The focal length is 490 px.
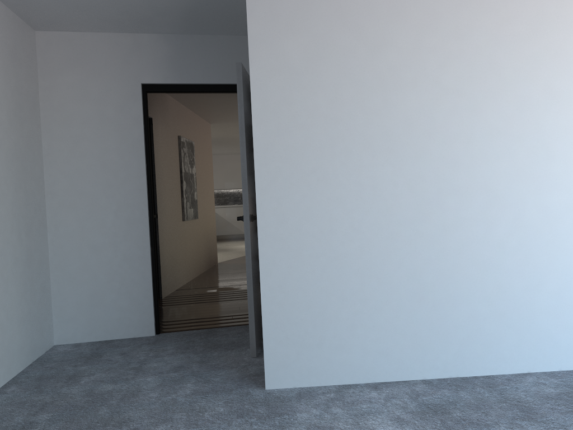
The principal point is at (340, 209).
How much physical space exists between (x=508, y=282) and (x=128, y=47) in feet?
11.2

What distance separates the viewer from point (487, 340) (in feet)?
9.46

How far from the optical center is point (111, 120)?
401 centimetres

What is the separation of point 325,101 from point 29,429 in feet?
7.45

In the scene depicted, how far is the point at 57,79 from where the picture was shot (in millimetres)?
3925

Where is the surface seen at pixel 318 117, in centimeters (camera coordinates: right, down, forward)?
(-13, -53, 280)

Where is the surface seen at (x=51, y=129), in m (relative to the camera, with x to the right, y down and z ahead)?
(-2.30, -0.64, 3.92)

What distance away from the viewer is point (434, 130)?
2.84 meters

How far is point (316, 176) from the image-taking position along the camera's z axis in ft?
9.21

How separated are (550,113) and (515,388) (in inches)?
61.9

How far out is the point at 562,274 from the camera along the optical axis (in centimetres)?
290

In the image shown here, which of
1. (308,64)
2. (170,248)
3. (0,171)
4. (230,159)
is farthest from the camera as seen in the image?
(230,159)

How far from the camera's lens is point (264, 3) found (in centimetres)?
277

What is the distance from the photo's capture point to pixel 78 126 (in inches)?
156

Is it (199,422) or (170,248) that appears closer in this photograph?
(199,422)

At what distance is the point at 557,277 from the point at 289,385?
5.52ft

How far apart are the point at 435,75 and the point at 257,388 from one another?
208cm

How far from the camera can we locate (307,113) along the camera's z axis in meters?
2.80

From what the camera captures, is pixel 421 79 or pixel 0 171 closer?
pixel 421 79

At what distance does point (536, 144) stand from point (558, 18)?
0.74 meters

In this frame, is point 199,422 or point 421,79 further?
point 421,79

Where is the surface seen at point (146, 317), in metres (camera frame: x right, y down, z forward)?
(-1.61, 0.89, 4.09)

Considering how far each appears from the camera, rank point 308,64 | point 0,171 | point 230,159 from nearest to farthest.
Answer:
point 308,64 < point 0,171 < point 230,159
